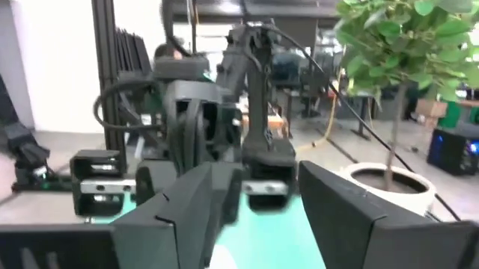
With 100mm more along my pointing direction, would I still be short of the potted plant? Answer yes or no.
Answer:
yes
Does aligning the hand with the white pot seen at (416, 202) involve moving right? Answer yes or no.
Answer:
yes
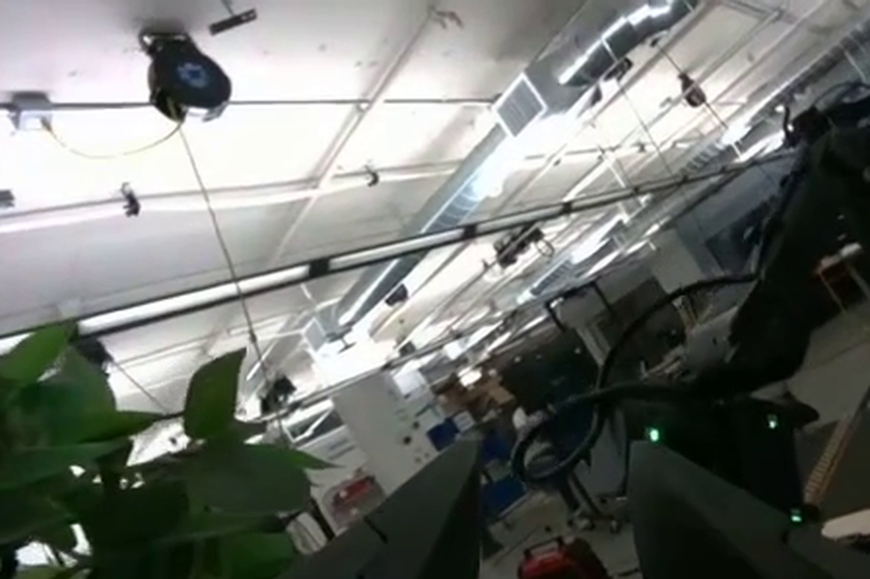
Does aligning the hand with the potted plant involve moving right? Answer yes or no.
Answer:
no
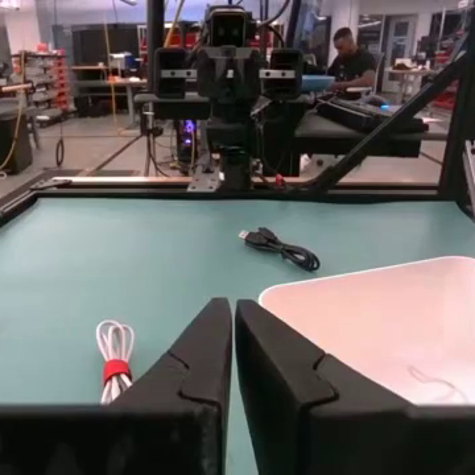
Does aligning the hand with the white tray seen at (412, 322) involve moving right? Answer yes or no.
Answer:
yes
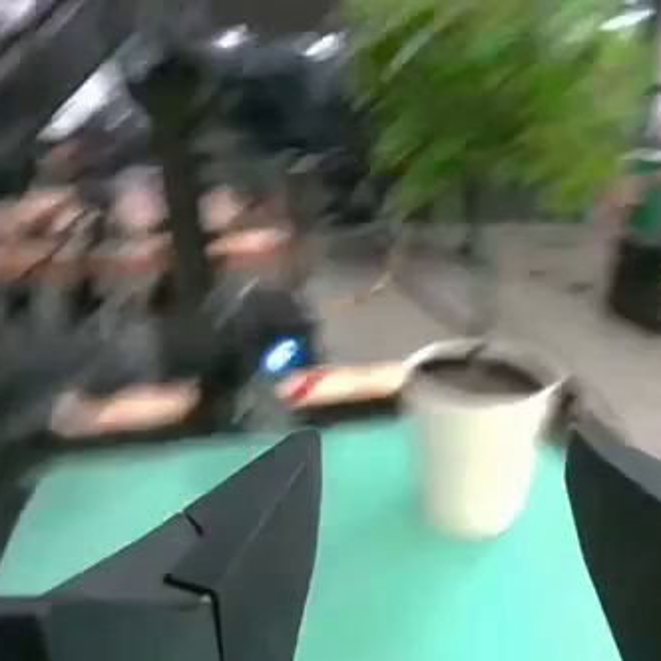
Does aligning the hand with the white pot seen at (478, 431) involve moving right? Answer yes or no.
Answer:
yes
